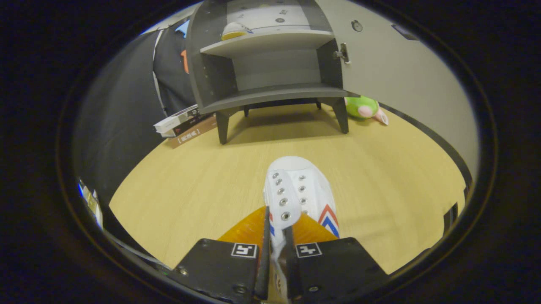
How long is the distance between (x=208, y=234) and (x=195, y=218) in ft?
0.128

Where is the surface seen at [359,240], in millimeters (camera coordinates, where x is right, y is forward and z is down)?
(93, 102, 103)

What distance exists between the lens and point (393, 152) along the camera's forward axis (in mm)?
205

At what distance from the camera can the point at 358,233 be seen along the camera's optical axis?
0.361ft

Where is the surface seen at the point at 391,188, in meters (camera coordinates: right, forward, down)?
(0.171, 0.144, 0.052)

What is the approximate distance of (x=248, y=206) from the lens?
0.175m

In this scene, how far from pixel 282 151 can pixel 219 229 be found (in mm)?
194

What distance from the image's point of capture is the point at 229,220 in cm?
15.7

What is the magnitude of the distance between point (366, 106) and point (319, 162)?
0.766ft

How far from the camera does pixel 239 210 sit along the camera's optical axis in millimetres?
170

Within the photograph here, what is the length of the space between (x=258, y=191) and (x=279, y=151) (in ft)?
0.363

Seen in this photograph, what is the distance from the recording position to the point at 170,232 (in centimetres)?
13.5

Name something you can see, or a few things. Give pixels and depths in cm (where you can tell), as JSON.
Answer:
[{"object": "grey shoe cabinet", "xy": [270, 67]}, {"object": "white shoe", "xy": [298, 190]}, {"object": "yellow sole", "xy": [232, 35]}, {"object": "green plush toy", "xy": [363, 107], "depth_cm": 27.9}, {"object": "wooden table", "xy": [190, 177]}]

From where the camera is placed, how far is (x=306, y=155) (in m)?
0.248

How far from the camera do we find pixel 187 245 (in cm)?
11.9
